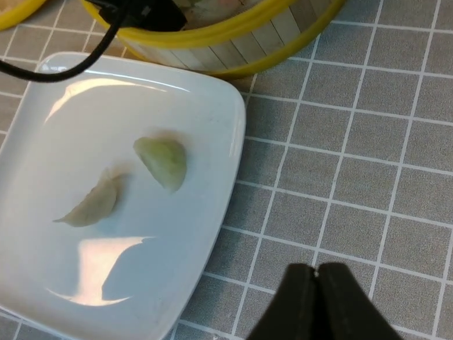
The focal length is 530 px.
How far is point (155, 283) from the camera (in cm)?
42.4
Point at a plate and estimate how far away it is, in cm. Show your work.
Position in the image: (33, 226)
Opposite edges: (46, 330), (165, 67)
Span in the image = sqrt((165 - 46)^2 + (330 - 67)^2) = 289 px
Actual span: about 24.0 cm
Distance = focal length * actual span / span in the image = 530 * 24.0 / 289 = 44.0 cm
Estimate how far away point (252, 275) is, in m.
0.411
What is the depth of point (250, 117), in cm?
45.5
